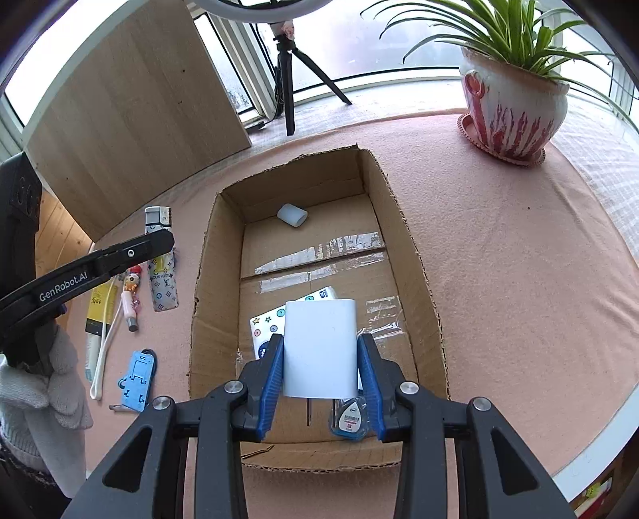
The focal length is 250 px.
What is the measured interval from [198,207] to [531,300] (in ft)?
1.497

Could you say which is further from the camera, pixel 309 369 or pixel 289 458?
pixel 289 458

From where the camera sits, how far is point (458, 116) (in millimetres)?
308

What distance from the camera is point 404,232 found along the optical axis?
165 millimetres

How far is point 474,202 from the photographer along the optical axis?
227mm

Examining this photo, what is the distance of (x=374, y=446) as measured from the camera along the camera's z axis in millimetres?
138

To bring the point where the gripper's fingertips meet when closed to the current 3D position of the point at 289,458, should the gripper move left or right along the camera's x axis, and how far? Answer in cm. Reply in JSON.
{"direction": "left", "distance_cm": 2.1}

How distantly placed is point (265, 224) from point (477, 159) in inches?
11.52

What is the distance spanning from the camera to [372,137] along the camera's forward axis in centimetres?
32.0

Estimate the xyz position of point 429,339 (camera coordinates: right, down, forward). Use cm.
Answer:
(6.8, 3.9, 13.8)

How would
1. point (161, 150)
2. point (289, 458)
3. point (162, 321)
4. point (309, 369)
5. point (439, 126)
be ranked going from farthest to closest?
point (161, 150)
point (439, 126)
point (162, 321)
point (289, 458)
point (309, 369)

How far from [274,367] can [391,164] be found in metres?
0.284

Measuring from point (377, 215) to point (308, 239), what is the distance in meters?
0.075

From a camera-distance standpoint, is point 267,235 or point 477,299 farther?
point 267,235

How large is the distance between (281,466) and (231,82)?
64.4 cm

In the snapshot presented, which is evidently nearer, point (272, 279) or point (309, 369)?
point (309, 369)

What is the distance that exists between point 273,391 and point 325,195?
0.224 m

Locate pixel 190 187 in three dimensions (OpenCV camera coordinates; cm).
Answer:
(-24.7, -16.9, 40.1)

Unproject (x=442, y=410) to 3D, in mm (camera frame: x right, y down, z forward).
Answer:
(41, 45, 67)

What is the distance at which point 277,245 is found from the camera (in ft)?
0.855

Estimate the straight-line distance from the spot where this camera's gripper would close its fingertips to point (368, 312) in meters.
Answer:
0.084

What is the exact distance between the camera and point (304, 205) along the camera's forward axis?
10.76 inches

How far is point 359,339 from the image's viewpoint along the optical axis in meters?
0.113

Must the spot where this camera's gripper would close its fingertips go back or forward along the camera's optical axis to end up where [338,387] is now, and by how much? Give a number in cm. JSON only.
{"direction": "back", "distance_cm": 2.6}

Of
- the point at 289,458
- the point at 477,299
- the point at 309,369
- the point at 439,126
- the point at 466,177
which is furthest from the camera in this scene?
the point at 439,126

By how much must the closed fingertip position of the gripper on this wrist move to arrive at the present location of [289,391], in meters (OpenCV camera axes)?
(-0.015, 0.016, -0.025)

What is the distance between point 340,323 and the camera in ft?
0.366
